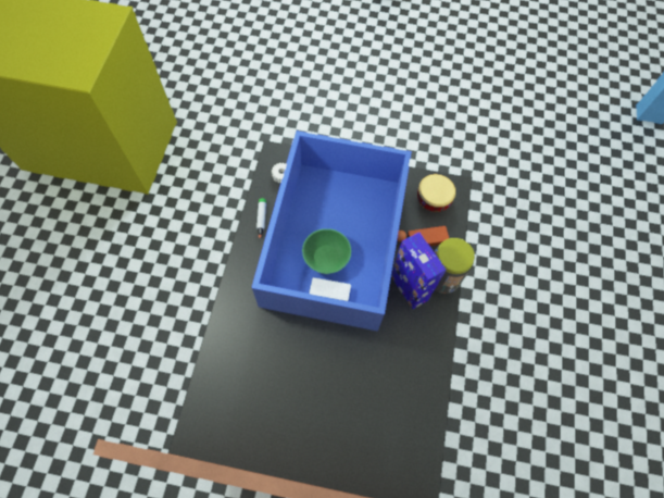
[request] Of the can @ (436, 193) and the jar @ (454, 263), which has the smaller depth?
[reply] The jar.
[request] Is the surface at (304, 200) nearer the camera than the box @ (416, 270), or is it the reverse?
[reply] The box @ (416, 270).
[request] Compared to the surface at (348, 177), how much farther from the lens is the surface at (446, 28)?
[reply] 1.33 m.
[request] Range to the surface at (418, 300)?
[reply] 1.08 m.
[request] Give the depth of the surface at (455, 253) relative to the camera.
[reply] 1.05 m.
